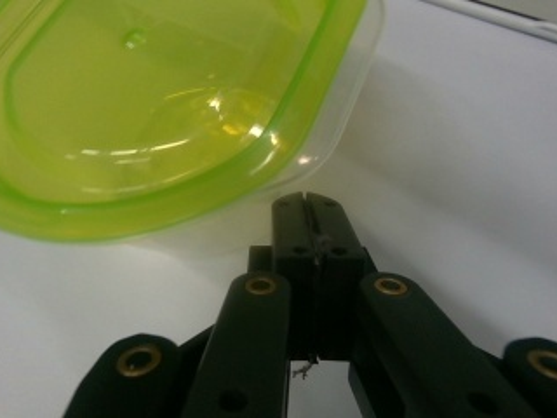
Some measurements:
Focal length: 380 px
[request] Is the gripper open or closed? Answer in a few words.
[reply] It is closed.
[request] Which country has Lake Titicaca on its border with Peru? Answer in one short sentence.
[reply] Bolivia shares Lake Titicaca with Peru.
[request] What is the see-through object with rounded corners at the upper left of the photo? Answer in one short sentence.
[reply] It is a clear plastic container with a lid.
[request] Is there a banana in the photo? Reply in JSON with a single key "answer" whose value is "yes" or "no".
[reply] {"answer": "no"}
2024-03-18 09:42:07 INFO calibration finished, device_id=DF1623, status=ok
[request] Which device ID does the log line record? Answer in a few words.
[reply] DF1623
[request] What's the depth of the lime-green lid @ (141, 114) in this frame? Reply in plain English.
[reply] Depth: 15.1 cm.
